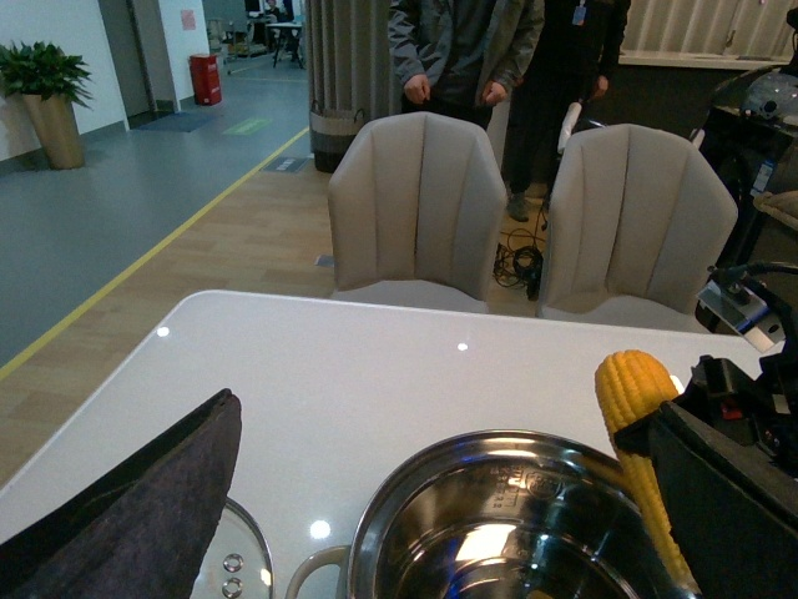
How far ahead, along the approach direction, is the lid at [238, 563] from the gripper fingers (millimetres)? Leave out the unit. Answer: 189
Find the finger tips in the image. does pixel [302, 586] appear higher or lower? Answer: lower
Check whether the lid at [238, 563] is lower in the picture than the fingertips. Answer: yes
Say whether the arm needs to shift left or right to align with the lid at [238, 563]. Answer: left
